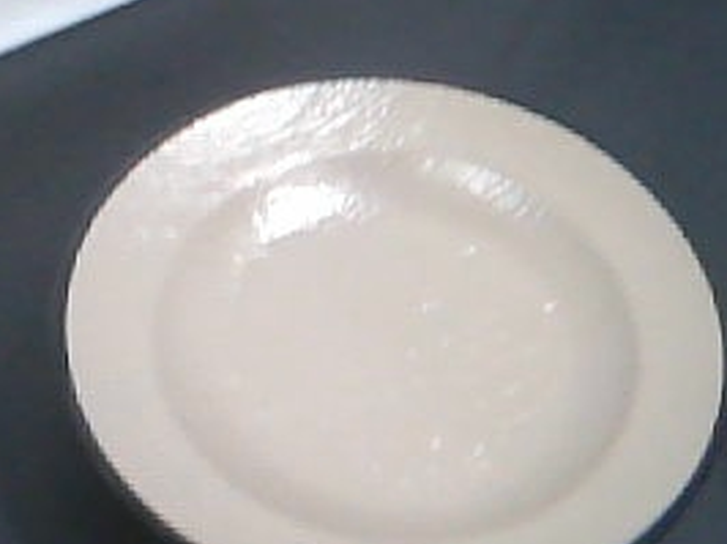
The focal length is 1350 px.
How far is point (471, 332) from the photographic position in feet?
1.503

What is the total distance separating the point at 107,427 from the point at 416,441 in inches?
3.79

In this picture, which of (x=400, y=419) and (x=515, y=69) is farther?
(x=515, y=69)

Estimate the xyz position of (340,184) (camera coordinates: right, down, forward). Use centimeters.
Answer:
(-0.8, -3.2, 49.2)

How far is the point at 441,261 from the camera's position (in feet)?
1.563

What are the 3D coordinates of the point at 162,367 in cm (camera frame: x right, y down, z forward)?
(-6.3, 3.0, 42.8)

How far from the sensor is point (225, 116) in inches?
19.26

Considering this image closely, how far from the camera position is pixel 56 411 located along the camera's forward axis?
0.485 metres

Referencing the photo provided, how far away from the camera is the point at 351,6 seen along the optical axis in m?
0.636

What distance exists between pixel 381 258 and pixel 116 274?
0.092 meters

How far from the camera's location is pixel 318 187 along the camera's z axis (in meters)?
0.490

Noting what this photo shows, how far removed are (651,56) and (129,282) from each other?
0.298 m

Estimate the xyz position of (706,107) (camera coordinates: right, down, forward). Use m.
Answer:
(0.155, -0.074, 0.606)

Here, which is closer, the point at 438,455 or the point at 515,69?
the point at 438,455

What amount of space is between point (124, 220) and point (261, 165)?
0.057 meters

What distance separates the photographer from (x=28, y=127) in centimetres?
57.4

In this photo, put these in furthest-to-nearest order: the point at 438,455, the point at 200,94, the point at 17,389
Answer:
the point at 200,94 > the point at 17,389 > the point at 438,455

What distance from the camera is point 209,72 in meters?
0.601

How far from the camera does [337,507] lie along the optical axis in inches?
15.92

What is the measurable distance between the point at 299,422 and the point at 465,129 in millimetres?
135

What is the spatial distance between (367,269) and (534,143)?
0.080 m

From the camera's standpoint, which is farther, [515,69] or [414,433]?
[515,69]

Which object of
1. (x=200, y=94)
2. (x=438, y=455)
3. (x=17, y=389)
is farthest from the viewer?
(x=200, y=94)
